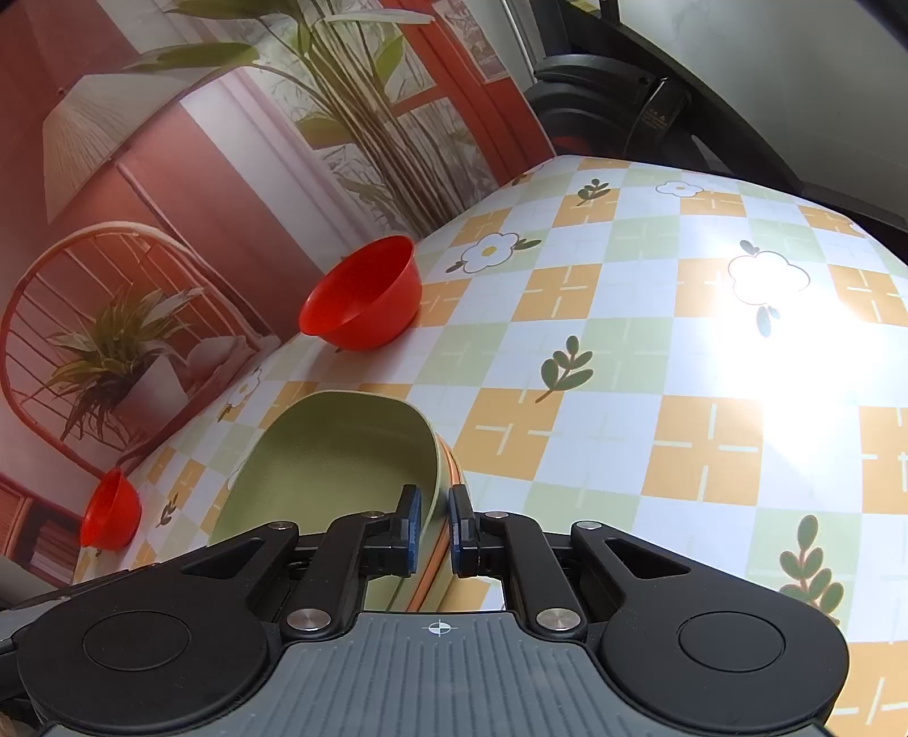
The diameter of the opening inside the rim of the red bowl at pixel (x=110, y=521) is 10.4 cm.
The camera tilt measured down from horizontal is 40°.
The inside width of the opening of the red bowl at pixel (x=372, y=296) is 10.8 cm.
